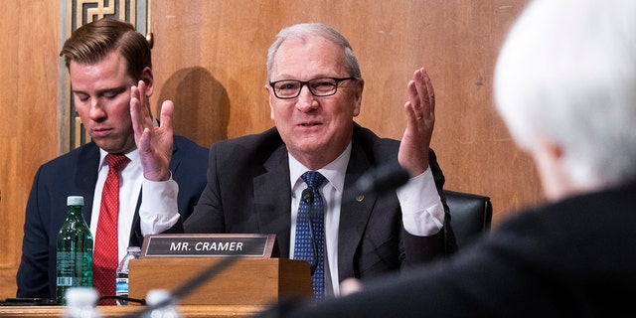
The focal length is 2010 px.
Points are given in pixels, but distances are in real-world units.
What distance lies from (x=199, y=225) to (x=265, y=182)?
0.74 ft

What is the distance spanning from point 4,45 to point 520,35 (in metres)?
6.42

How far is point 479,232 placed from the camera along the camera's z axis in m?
5.82

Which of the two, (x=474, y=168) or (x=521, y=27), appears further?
(x=474, y=168)

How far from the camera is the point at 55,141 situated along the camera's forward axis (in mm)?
7801

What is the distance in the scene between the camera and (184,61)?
758 centimetres

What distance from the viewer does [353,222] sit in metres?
5.43

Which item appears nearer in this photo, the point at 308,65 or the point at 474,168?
the point at 308,65

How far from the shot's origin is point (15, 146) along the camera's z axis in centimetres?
789

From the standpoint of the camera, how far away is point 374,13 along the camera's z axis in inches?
286

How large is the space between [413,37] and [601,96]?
566 centimetres

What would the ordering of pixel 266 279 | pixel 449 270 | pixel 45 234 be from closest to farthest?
pixel 449 270 → pixel 266 279 → pixel 45 234

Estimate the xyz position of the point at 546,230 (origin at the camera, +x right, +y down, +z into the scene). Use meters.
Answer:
(0.17, 0.05, 1.47)

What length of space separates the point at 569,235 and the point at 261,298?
2914 mm

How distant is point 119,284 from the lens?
5.15 metres

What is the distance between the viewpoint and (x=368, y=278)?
523 centimetres

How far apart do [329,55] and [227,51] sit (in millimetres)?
1712

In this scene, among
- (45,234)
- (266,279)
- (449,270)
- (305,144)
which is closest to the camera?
(449,270)

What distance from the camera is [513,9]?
6.96m

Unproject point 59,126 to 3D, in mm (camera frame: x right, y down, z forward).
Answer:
(-1000, -125, 7781)

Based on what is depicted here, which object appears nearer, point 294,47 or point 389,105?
point 294,47

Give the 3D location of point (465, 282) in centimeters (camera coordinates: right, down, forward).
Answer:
(11, 9, 146)

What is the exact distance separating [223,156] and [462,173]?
1357 mm
